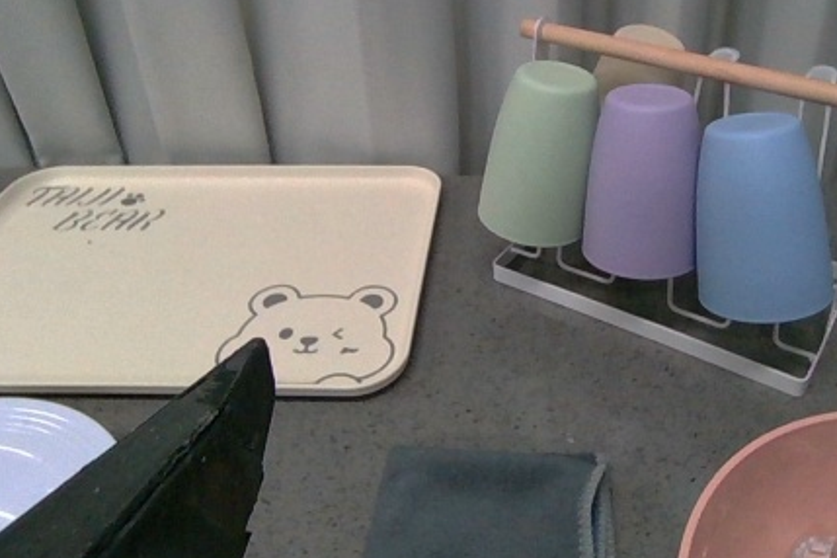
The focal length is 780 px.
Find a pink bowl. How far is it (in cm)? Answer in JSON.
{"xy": [824, 529], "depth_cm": 34.4}
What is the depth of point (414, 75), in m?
0.68
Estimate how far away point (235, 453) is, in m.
0.09
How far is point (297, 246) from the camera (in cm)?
61.5
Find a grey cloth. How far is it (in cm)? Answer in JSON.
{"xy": [482, 545], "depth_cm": 37.8}
